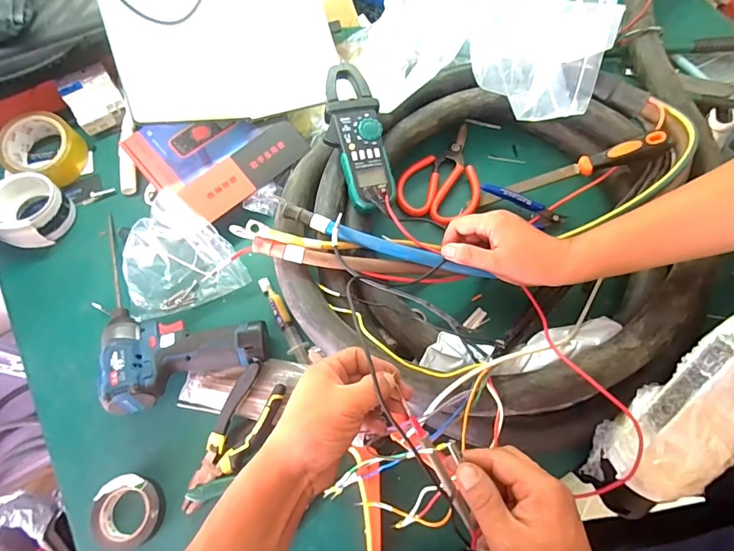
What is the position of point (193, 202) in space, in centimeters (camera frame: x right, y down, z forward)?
(-22.9, -9.7, 58.5)

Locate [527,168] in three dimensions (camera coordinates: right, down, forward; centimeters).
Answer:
(24.0, -16.0, 66.4)

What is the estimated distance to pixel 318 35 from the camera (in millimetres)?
645

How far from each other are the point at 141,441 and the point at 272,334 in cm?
19.1

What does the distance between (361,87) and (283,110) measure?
126 mm

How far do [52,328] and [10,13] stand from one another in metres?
0.399

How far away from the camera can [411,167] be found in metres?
0.652

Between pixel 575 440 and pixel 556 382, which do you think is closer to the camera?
pixel 556 382

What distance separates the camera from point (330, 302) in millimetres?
522

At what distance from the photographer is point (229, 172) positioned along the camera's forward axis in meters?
0.604

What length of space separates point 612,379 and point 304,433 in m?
0.313

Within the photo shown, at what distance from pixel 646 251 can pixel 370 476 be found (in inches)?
14.49

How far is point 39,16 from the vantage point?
0.605 meters

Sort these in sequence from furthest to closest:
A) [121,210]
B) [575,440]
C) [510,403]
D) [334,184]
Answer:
[121,210], [334,184], [575,440], [510,403]

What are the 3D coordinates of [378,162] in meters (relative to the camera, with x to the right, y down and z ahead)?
(0.015, -0.144, 0.562)

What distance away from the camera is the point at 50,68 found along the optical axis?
626 mm

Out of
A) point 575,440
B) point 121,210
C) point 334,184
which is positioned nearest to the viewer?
point 575,440

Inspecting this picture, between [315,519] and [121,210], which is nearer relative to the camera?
[315,519]

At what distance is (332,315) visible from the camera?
483 mm

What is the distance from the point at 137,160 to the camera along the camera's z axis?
2.066 feet

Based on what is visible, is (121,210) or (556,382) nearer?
(556,382)

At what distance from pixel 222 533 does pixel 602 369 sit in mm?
365

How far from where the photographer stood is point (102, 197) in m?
0.661
